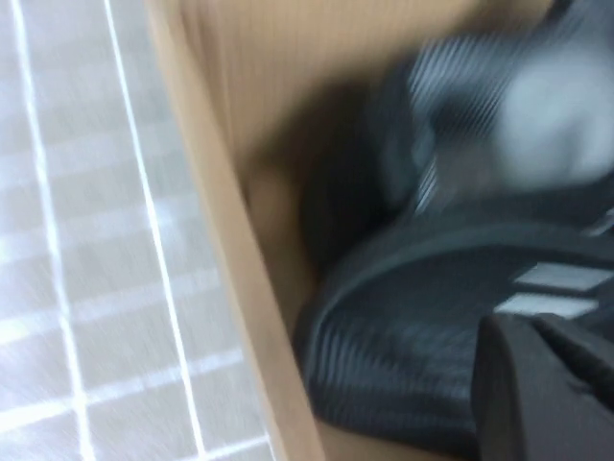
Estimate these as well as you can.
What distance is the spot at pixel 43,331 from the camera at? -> Around 29.1 cm.
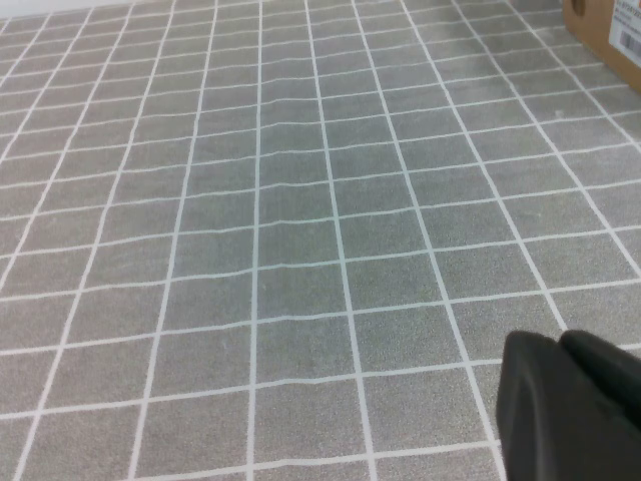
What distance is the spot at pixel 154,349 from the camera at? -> Around 28.3 cm.
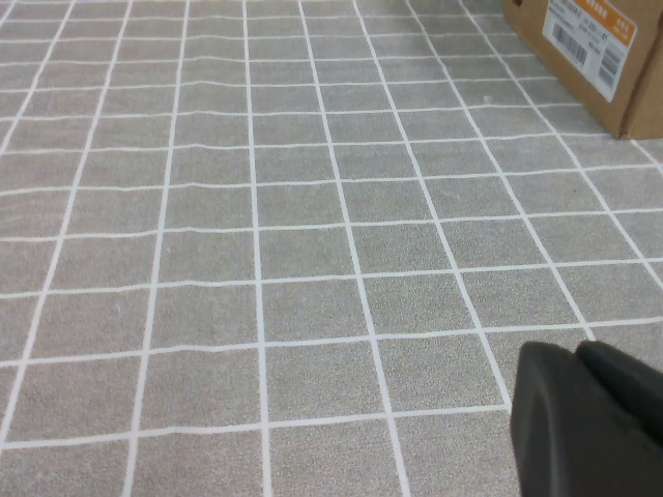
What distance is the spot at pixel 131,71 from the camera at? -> Around 42.8 cm.
